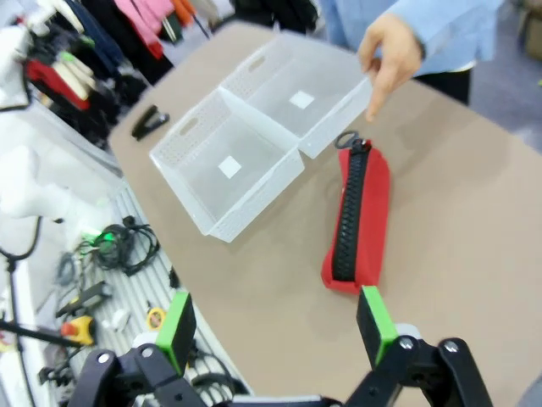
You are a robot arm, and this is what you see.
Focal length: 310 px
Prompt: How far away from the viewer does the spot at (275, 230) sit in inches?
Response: 20.4 inches

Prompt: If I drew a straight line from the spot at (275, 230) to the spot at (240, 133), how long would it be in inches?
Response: 9.9 inches

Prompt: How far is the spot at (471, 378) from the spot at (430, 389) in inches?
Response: 0.8 inches

